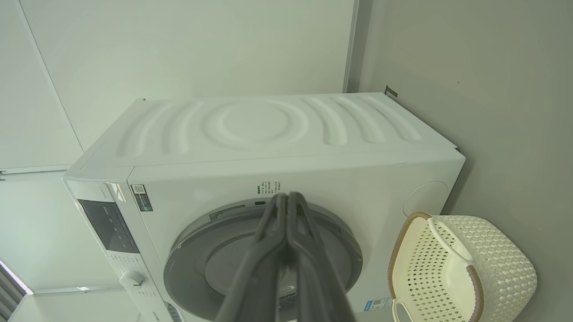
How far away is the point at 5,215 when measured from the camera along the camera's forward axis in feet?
3.656

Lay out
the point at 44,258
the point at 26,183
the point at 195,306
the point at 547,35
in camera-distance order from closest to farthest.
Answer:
the point at 547,35 → the point at 195,306 → the point at 26,183 → the point at 44,258

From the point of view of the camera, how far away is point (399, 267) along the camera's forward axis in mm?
637

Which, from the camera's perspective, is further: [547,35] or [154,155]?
[154,155]

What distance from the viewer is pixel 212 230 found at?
1.671 feet

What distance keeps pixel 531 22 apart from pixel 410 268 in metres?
0.553

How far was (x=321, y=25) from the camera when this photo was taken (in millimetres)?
923

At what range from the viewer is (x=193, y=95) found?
987mm

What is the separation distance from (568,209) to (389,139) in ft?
1.054

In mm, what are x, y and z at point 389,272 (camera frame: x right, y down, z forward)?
(258, 280, 642)

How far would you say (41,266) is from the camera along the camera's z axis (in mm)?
1286

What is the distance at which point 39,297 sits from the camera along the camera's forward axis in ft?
4.475

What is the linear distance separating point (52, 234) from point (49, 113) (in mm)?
627

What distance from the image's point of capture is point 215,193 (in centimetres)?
49.6

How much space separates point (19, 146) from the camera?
98.5 cm

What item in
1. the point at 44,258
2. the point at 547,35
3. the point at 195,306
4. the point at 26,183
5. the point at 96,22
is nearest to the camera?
the point at 547,35

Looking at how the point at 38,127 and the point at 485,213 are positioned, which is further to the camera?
the point at 38,127

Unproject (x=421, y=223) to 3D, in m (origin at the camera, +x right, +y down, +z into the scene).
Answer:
(0.286, 0.133, 0.547)

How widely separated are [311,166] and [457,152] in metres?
0.327

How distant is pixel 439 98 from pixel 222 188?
556 mm

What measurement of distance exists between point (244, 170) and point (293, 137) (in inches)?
6.07

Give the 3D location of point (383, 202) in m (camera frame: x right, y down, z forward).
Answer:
(0.211, 0.090, 0.561)

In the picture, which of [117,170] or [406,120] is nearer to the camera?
[117,170]
